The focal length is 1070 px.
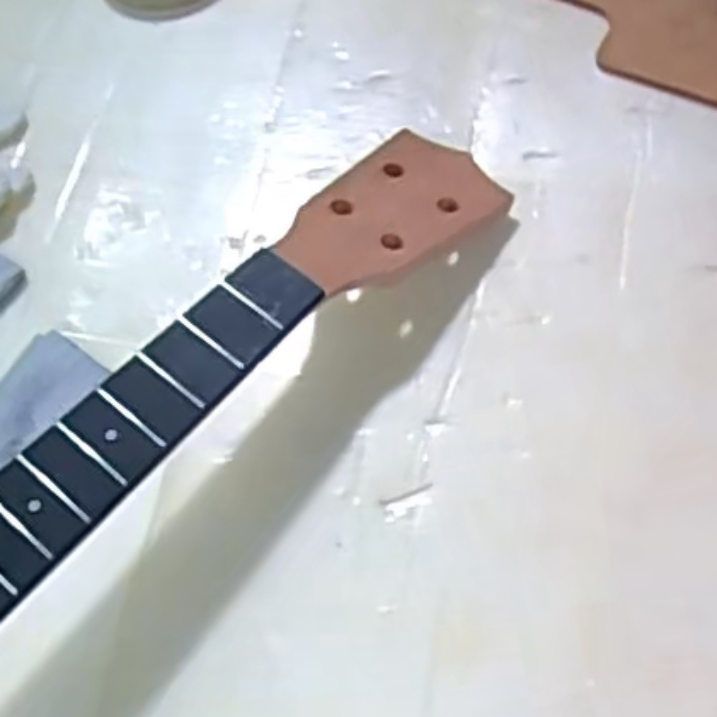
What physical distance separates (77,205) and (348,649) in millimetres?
260

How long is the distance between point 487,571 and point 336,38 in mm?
296

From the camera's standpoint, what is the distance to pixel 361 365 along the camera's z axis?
1.592 ft

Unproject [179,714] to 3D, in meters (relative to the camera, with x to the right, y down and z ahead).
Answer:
(-0.067, 0.133, 0.409)

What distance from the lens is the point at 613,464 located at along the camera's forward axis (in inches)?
17.72

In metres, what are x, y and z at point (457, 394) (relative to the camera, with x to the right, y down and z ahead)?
(0.043, 0.015, 0.462)

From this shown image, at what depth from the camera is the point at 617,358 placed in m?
0.47

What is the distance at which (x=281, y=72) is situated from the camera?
562 mm

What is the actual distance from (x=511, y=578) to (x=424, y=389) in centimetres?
8.9

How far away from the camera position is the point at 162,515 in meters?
0.44

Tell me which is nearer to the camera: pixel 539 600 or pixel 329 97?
pixel 539 600

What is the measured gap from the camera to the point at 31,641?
42.5 cm

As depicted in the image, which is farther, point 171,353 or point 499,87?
point 499,87

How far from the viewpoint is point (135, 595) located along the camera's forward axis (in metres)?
0.44

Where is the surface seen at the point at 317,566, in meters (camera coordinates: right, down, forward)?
(-0.016, 0.083, 0.436)

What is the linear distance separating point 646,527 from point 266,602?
0.15m

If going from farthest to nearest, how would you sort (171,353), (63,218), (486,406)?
(63,218), (486,406), (171,353)

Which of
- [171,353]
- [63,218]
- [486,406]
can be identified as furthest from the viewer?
[63,218]

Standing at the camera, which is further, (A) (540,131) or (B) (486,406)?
(A) (540,131)

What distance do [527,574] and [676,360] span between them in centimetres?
11.9

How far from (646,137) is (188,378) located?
0.26 meters

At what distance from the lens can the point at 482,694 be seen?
16.05 inches

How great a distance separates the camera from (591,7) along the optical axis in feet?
1.81
